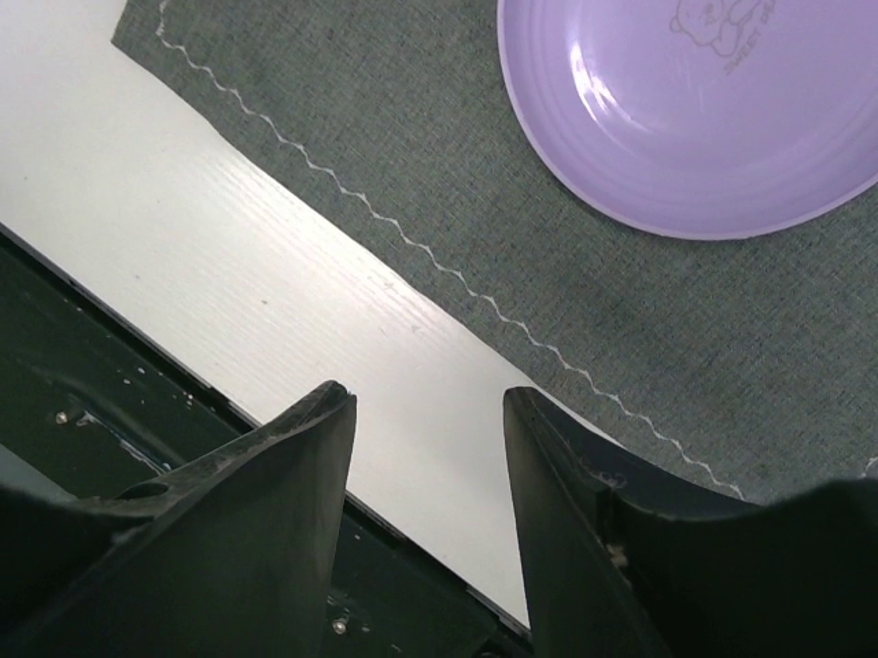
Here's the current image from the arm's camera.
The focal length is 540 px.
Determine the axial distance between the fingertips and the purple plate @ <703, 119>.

approximately 15.8cm

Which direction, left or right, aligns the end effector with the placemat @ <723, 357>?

right

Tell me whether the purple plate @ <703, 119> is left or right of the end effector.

right

